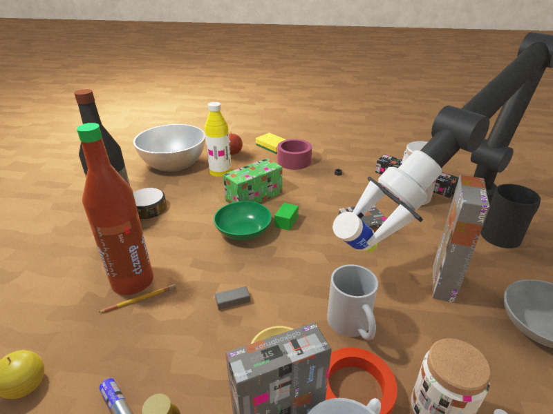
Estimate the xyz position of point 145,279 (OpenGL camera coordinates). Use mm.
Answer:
(-234, -130, -701)

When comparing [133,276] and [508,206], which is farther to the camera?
[508,206]

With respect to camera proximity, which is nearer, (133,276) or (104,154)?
(104,154)

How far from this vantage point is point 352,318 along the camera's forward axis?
0.596m

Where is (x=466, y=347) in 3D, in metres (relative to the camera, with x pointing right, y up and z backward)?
(0.232, -0.172, -0.479)

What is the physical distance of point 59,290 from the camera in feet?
2.315

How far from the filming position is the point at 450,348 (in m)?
0.477

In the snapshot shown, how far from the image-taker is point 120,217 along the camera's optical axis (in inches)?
24.07

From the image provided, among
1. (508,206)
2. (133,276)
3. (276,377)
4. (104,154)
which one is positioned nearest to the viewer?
(276,377)

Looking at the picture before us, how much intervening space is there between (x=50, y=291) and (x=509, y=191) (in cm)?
91.1

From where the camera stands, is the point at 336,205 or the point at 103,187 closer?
the point at 103,187

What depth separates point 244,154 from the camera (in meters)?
1.154

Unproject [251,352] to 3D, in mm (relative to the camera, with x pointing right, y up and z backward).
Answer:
(-25, -147, -394)

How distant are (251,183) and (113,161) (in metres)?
0.296

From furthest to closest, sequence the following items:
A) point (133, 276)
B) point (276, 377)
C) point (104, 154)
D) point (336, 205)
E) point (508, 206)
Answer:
point (336, 205) → point (508, 206) → point (133, 276) → point (104, 154) → point (276, 377)

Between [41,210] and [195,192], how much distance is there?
355mm

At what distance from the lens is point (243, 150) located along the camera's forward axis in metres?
1.173

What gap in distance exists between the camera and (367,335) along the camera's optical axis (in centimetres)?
57.5

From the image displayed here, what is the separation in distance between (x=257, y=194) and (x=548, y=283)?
588 mm

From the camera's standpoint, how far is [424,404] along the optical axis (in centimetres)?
48.5

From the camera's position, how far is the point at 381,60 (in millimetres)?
2053

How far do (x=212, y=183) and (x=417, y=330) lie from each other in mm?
607

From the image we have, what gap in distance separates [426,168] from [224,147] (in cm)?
54.0
